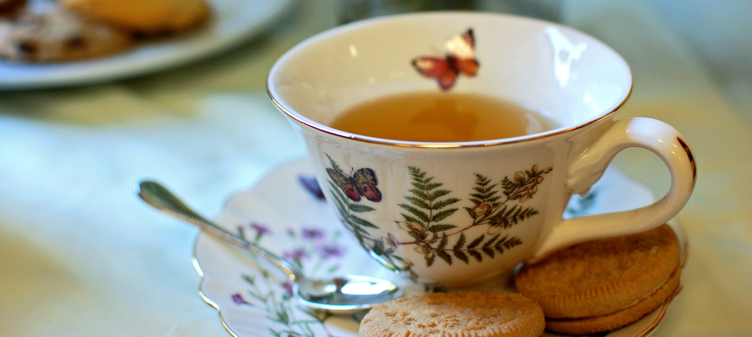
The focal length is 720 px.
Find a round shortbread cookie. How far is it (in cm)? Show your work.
Position in the image: (601, 274)
Edges: (519, 292), (679, 253)
Size in pixels = √((679 − 519)² + (292 − 253)²) = 165 px
Physical size ≈ 4.5 cm
Depth = focal length × physical size / size in pixels = 720 × 4.5 / 165 = 19.6 cm
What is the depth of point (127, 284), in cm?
22.9
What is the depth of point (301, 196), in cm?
26.1
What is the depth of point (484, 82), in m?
0.25
